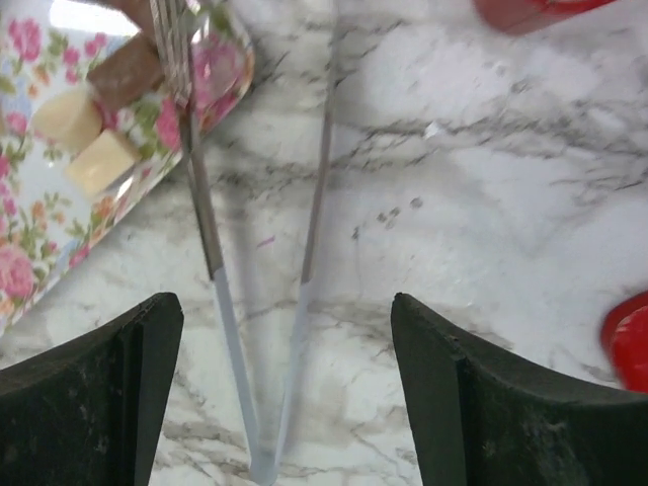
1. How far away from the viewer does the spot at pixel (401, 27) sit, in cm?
Roughly 20.7 cm.
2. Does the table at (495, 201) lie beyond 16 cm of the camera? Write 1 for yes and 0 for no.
1
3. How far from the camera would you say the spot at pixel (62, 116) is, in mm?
Roughly 208 mm.
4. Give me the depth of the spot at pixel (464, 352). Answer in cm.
Roughly 9.2 cm.
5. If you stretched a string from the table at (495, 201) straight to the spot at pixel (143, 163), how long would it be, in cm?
Roughly 18.7 cm.
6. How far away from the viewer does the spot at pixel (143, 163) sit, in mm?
Roughly 233 mm.
